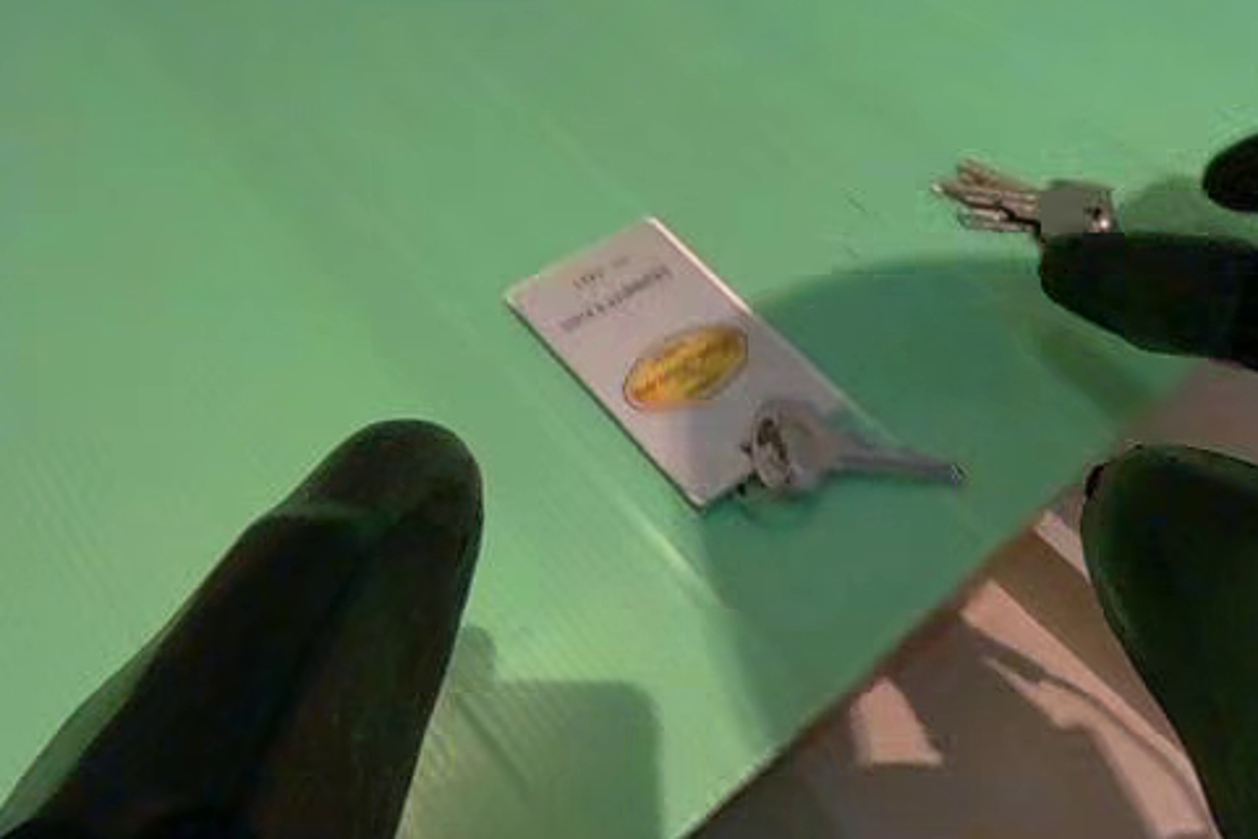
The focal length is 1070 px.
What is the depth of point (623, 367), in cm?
27.0
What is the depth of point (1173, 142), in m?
0.326
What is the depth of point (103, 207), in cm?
28.7
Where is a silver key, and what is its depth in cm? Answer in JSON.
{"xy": [995, 202], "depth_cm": 30.7}
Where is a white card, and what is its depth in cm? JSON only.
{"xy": [634, 314], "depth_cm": 27.9}
